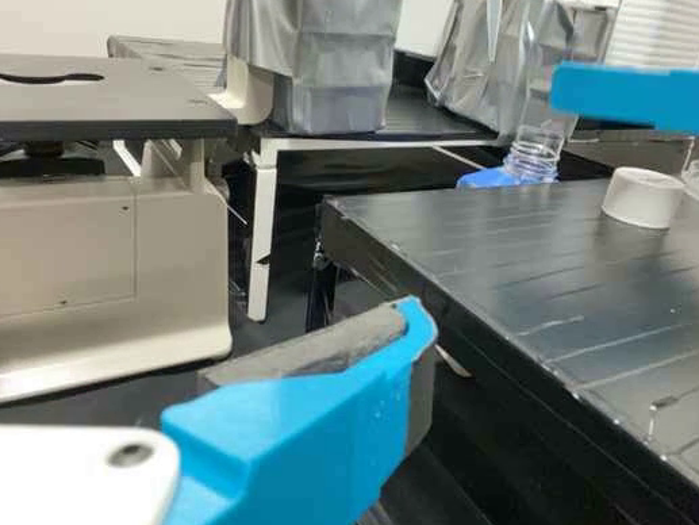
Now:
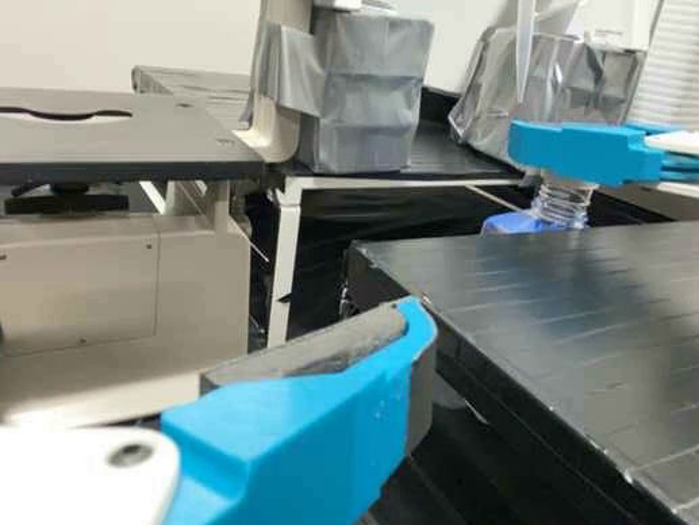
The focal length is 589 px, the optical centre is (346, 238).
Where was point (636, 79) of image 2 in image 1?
[607, 37]
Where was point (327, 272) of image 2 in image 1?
[306, 238]
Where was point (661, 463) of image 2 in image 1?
[607, 382]
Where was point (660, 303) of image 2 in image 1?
[621, 248]
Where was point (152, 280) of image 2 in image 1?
[130, 242]
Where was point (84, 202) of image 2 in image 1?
[59, 166]
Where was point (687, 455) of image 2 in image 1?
[633, 375]
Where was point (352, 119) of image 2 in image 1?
[325, 79]
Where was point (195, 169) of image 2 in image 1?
[168, 127]
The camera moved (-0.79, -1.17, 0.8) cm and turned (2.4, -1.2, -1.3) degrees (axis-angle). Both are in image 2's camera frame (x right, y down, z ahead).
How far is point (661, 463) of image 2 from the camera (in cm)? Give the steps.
Match in image 1: (607, 382)
Lens distortion: small
Corrected for the turn = (607, 382) rotated by (-2.4, 1.2, 1.3) degrees = (621, 416)
Shift in y = 416 - 463 = -47 px
Pixels from centre = 416 - 238 = 178 px
Depth = (focal length * move down - pixels from centre * move ahead) / shift = (589 * (-1.17) - 178 * 0.8) / (-47) = (-689.13 - 142.4) / (-47) = -831.53 / (-47) = 17.7 cm
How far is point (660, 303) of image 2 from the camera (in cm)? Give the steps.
Match in image 1: (621, 248)
Lens distortion: small
Corrected for the turn = (621, 248) rotated by (-2.4, 1.2, 1.3) degrees = (636, 279)
Shift in x = 636 - 660 = -24 px
Pixels from centre = 636 - 346 = 290 px
Depth = (focal length * move right - pixels from centre * move ahead) / shift = (589 * (-0.79) - 290 * 0.8) / (-24) = (-465.31 - 232) / (-24) = -697.31 / (-24) = 29.1 cm
